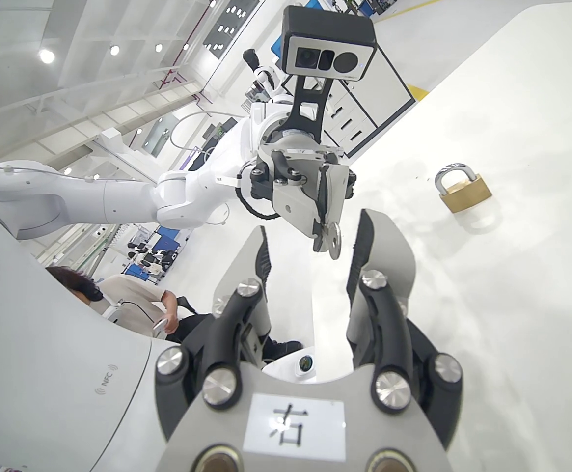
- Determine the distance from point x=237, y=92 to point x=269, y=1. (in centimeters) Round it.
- 188 centimeters
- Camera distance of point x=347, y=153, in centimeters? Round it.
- 208 centimeters
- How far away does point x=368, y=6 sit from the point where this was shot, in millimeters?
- 4054 millimeters
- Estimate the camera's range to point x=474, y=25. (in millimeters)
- 1724 millimeters
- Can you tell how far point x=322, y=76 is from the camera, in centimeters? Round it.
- 18 centimeters
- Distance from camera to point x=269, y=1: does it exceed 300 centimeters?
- Yep
